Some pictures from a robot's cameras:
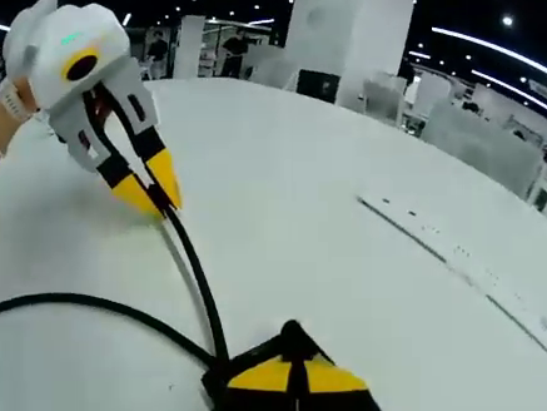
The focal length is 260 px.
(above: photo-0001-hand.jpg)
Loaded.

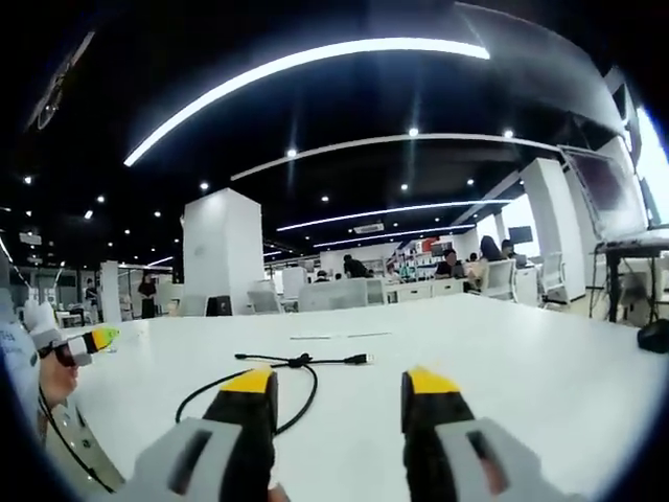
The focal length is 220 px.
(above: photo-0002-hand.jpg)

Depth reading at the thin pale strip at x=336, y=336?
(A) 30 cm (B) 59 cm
B
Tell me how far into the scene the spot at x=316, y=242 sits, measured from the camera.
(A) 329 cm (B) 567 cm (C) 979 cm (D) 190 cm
B
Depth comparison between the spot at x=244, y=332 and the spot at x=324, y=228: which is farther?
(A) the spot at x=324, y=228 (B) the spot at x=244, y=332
A
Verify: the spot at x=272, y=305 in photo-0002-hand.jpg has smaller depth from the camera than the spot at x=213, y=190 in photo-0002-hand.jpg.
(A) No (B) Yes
B
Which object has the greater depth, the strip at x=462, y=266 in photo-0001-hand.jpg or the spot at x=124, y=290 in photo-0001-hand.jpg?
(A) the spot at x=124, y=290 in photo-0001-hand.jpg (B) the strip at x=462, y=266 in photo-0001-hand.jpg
B
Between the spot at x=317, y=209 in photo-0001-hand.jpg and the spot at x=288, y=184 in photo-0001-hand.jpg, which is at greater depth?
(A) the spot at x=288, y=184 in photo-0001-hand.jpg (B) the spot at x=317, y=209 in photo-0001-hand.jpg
A
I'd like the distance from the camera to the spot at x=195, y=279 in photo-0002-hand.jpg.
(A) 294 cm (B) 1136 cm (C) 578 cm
A
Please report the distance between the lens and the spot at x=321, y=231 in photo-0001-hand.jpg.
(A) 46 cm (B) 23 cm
B
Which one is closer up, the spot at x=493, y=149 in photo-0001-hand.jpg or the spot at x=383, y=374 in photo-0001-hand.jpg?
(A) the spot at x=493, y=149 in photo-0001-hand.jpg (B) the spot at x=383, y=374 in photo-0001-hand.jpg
B
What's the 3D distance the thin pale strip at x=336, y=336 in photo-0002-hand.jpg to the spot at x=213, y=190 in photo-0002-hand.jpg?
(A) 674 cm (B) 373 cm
B
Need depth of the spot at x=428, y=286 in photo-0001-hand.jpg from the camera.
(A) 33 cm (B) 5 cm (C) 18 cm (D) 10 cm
C
